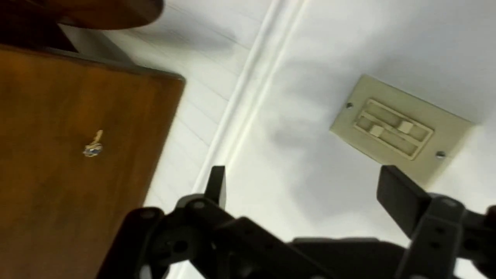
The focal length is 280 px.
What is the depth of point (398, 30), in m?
0.316
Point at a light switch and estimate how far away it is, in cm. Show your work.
Position in the image: (393, 130)
Endpoints: (381, 163), (417, 98)
Size in pixels = √((417 - 381)² + (163 - 98)²) = 74 px
True size ≈ 7.0 cm
Distance from the camera = focal length · true size / size in pixels = 280 · 7.0 / 74 = 26.5 cm
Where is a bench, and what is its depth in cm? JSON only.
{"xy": [78, 202], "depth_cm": 52.9}
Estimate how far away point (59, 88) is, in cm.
39.4
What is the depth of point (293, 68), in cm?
40.2
